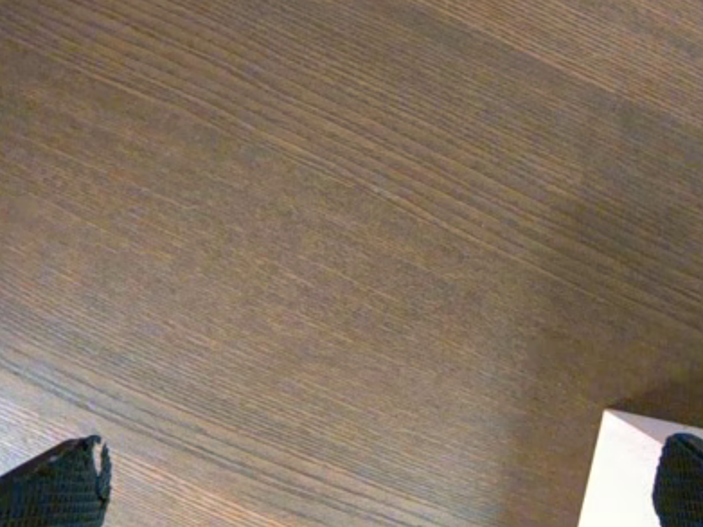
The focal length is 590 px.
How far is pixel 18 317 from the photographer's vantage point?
0.319 meters

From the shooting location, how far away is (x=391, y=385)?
12.15 inches

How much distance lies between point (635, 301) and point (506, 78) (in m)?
0.138

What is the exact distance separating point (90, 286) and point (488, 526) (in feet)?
0.807

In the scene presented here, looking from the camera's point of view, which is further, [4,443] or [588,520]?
[4,443]

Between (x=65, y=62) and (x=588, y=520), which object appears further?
(x=65, y=62)

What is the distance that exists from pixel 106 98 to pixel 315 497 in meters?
0.240

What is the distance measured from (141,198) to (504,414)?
22.5 cm

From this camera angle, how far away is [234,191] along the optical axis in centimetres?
31.5

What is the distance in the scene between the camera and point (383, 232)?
311mm

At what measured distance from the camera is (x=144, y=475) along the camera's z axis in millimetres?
314

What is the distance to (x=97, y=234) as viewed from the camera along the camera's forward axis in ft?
1.044

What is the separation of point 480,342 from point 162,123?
20.6cm

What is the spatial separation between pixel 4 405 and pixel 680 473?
33.3 centimetres

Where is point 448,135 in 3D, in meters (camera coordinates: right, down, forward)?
(0.052, -0.068, 0.310)

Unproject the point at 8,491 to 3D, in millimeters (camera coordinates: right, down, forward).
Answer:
(-43, 29, 76)

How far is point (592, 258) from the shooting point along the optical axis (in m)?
0.305

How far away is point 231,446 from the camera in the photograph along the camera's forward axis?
1.024 ft

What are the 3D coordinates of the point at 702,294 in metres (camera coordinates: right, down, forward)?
(0.188, 0.016, 0.301)

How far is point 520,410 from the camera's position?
1.000 ft
